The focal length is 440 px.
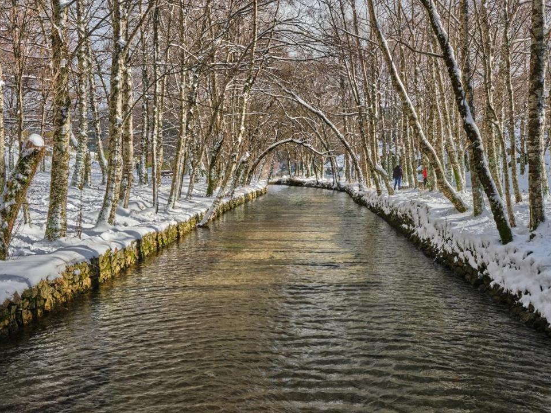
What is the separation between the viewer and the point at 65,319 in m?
6.67

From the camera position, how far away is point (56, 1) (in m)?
8.78

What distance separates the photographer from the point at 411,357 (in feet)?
16.9

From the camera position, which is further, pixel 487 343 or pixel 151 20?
pixel 151 20

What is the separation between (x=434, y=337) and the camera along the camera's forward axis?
227 inches

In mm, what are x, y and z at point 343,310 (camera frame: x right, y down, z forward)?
(1065, 1615, 6868)

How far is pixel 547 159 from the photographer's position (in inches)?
1651

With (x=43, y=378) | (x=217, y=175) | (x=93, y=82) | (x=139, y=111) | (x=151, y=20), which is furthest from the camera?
(x=139, y=111)

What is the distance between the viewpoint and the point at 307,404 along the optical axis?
13.7 ft

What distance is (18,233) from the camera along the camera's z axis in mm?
9410

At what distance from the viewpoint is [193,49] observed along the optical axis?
16.3 m

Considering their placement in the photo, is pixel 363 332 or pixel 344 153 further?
pixel 344 153

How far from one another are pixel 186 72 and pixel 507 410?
1409 cm

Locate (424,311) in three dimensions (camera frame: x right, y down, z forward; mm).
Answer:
(2334, 1639, 6835)

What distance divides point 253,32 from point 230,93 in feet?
42.2

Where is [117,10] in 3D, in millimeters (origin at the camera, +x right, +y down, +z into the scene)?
(-3776, -4710, 10808)

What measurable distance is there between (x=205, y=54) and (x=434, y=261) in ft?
29.6

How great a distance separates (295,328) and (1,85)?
28.0ft

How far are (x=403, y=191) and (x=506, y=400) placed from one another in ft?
62.6

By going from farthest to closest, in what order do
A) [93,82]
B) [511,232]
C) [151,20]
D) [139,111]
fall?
[139,111] > [93,82] > [151,20] > [511,232]

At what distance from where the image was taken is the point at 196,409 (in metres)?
4.11

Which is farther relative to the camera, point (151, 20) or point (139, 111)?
point (139, 111)

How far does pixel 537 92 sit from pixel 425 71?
938 inches
